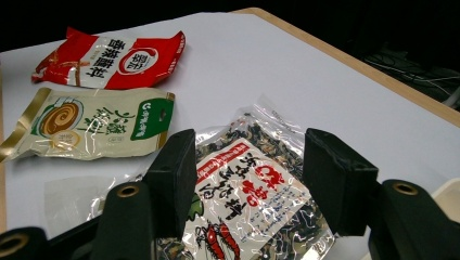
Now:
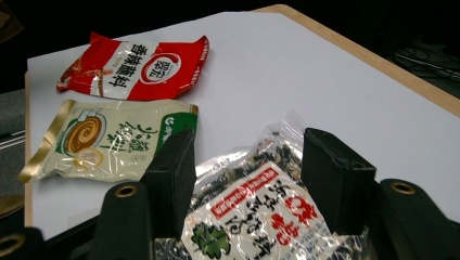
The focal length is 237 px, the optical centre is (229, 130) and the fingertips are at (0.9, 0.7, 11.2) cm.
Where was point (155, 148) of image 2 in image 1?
[132, 131]
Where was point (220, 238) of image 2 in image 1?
[194, 203]
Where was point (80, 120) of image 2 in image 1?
[57, 106]
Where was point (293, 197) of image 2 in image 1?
[262, 166]
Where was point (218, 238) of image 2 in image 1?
[192, 203]
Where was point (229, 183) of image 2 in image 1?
[203, 156]
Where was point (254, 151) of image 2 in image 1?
[227, 129]
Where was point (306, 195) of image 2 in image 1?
[275, 164]
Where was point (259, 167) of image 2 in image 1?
[232, 142]
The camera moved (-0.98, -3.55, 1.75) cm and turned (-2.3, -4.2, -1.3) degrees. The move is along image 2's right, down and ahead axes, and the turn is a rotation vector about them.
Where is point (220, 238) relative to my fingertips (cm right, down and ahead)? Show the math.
Same point in image 1: (194, 203)
Lens distortion: small
Without the rotation = (194, 203) rotated by (2.3, 4.2, 1.3) degrees = (210, 192)
Shift in y = 192 − 238 = -46 px
Pixels from centre = 192 − 130 = 62 px
Depth = (focal length × move down − pixels from centre × move ahead) ÷ shift = (237 × (-3.55) − 62 × 1.75) ÷ (-46) = (-841.35 − 108.5) ÷ (-46) = -949.85 ÷ (-46) = 20.6 cm
Right of the camera = (x − centre x) × depth ÷ focal length = (220 − 229) × 20.6 ÷ 237 = -0.8 cm
Down from the camera = (y − centre y) × depth ÷ focal length = (238 − 130) × 20.6 ÷ 237 = 9.4 cm
Offset = (right, down, depth) − fingertips = (-0.8, 9.4, 20.6) − (0.9, 0.7, 11.2) = (-1.7, 8.7, 9.4) cm
Would the fingertips close on that exact spot? no
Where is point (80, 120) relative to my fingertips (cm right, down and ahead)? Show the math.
Same point in image 1: (57, 106)
Lens distortion: small
Without the rotation = (57, 106) rotated by (2.3, 4.2, 1.3) degrees = (82, 94)
Shift in y = 94 − 120 = -26 px
Pixels from centre = 94 − 130 = -36 px
Depth = (focal length × move down − pixels from centre × move ahead) ÷ shift = (237 × (-3.55) − (-36) × 1.75) ÷ (-26) = (-841.35 − (-63)) ÷ (-26) = -778.35 ÷ (-26) = 29.9 cm
Right of the camera ≈ -19.0 cm
Down from the camera ≈ -1.2 cm
Offset = (right, down, depth) − fingertips = (-19.0, -1.2, 29.9) − (0.9, 0.7, 11.2) = (-19.9, -1.9, 18.7) cm
Would the fingertips close on that exact spot? no
